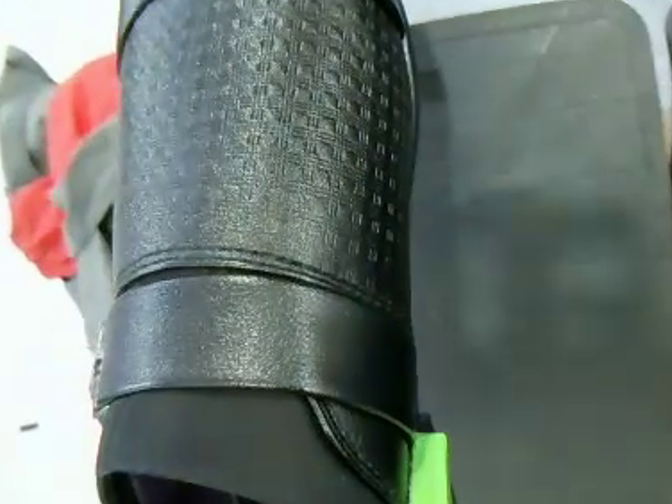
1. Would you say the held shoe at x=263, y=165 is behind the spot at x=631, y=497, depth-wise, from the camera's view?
no
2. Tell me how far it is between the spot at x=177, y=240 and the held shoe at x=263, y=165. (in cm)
2.1 cm
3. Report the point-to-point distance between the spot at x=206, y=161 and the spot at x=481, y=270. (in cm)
17.5 cm
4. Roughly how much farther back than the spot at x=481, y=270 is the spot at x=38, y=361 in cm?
144.1 cm
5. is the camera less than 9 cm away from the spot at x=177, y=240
no
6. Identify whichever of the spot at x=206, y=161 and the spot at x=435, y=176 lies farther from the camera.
the spot at x=435, y=176
